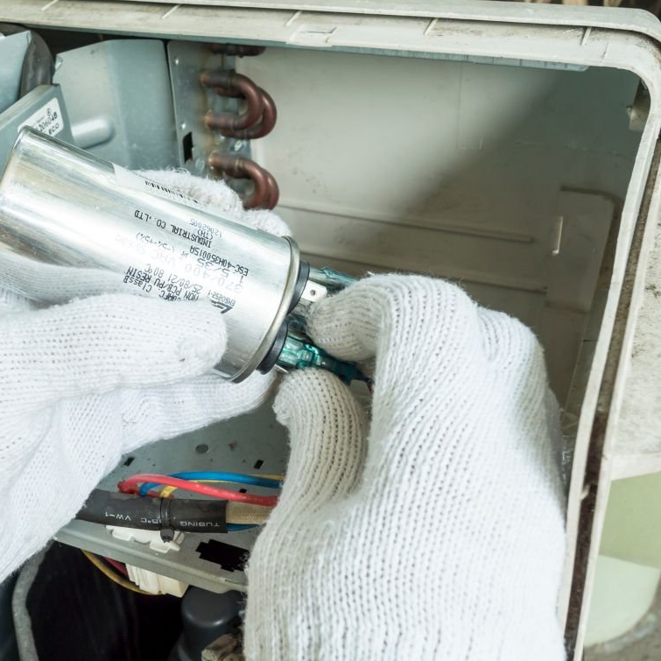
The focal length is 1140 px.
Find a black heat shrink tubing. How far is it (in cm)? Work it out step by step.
Pixel: (155, 512)
Edge pixels: (82, 507), (226, 517)
Size in pixels = sqrt((226 - 82)**2 + (517 - 507)**2) = 144 px
Actual size ~ 5.3 cm
Depth = focal length * actual size / size in pixels = 1140 * 5.3 / 144 = 42.0 cm
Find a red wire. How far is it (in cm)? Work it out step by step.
Pixel: (193, 487)
Edge pixels: (121, 481), (277, 502)
Size in pixels = sqrt((277 - 121)**2 + (502 - 481)**2) = 157 px
Actual size ~ 5.9 cm
Depth = focal length * actual size / size in pixels = 1140 * 5.9 / 157 = 42.8 cm
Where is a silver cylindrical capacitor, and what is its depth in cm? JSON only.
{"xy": [141, 245], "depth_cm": 38.1}
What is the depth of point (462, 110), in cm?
48.8
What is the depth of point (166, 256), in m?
0.383
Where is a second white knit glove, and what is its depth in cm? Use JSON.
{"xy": [1, 429], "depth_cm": 37.8}
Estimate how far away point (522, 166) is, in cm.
49.1
